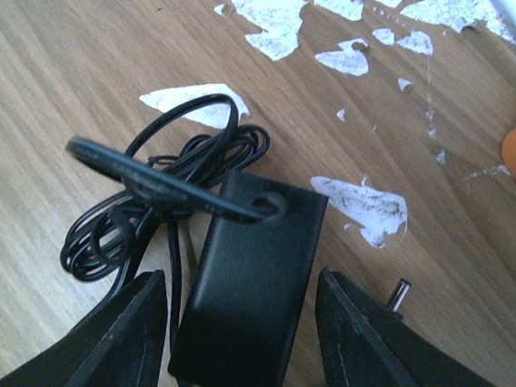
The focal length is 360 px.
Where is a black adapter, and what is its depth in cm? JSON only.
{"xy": [246, 299], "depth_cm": 7.9}
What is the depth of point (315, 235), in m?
0.081
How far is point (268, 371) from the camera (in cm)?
7.6
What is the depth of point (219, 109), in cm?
12.2
